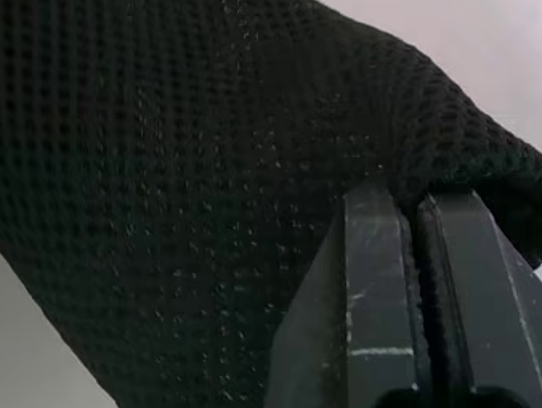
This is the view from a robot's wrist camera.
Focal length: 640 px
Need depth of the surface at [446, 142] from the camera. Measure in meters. Roughly 0.089 m from the viewpoint.
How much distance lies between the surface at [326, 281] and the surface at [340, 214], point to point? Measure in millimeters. 12 mm or so.
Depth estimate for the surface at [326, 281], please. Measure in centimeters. Roughly 7.1 cm.
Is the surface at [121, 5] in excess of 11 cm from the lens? yes
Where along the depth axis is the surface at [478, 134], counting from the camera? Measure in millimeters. 90 mm.
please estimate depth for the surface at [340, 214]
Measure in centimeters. The camera is 8.0 cm from the surface at [340, 214].
